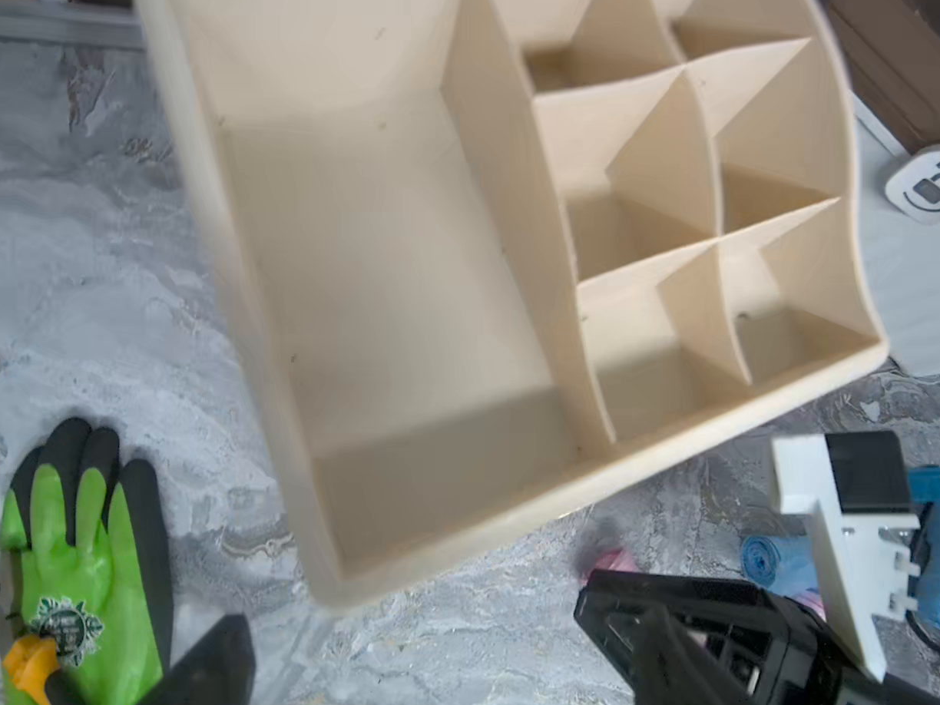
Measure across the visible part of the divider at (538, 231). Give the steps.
Physical span ≈ 13.7 cm
Endpoints: (457, 12), (615, 436)
Span in the image = √((615 - 457)² + (436 - 12)²) = 452 px
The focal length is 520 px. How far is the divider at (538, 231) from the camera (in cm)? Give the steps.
Distance = focal length · physical span / span in the image = 520 · 13.7 / 452 = 15.8 cm
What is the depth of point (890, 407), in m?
0.482
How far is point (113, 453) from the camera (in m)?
0.343
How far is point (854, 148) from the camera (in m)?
0.167
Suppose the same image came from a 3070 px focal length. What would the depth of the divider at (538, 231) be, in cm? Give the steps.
Distance = focal length · physical span / span in the image = 3070 · 13.7 / 452 = 93.1 cm
